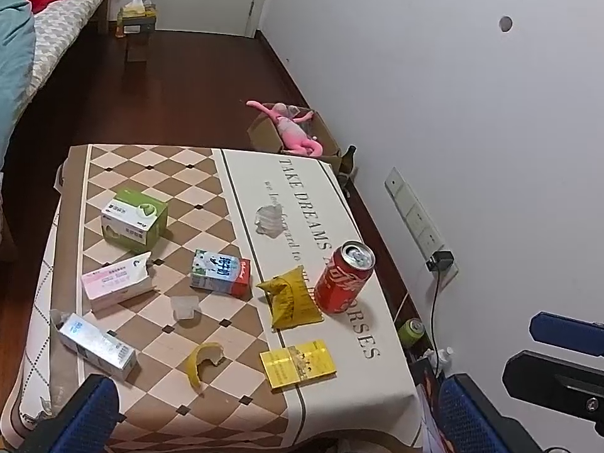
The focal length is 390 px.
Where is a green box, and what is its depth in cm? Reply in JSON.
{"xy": [134, 220], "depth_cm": 55.2}
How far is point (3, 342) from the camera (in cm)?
81.9
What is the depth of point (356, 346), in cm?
58.5
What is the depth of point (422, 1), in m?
0.99
